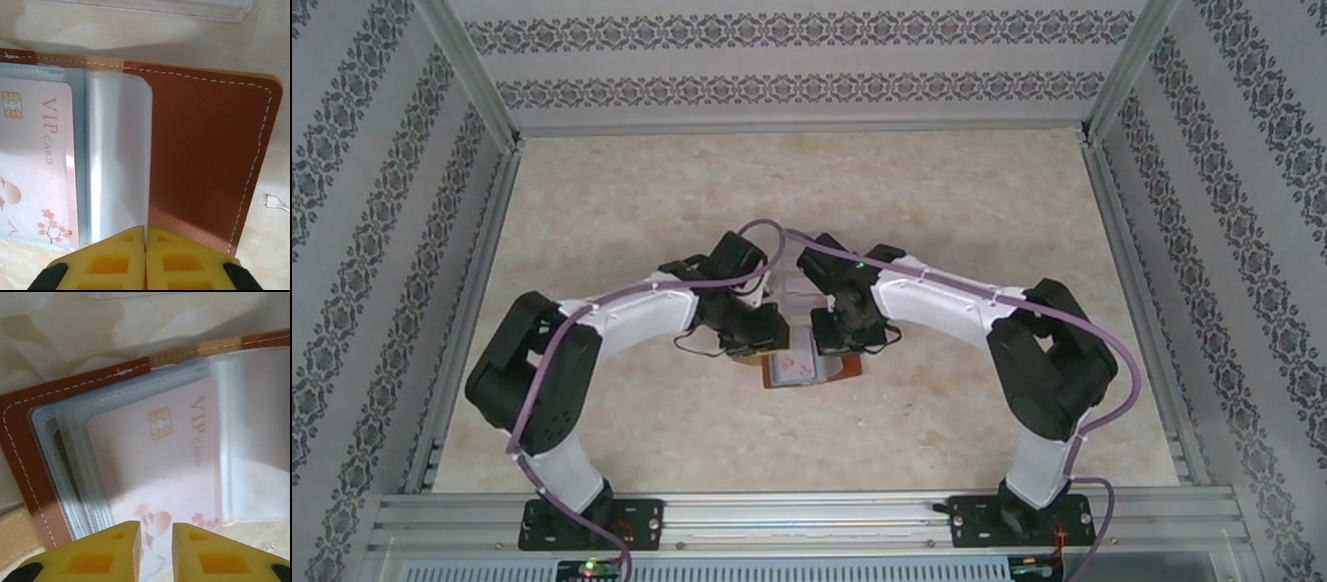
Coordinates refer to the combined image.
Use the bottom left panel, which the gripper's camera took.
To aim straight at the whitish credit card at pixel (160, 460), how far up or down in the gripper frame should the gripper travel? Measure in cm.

Up 1.5 cm

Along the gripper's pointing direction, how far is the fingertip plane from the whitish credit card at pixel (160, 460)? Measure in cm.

Roughly 2.5 cm

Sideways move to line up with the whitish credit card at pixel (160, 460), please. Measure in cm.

Right 0.1 cm

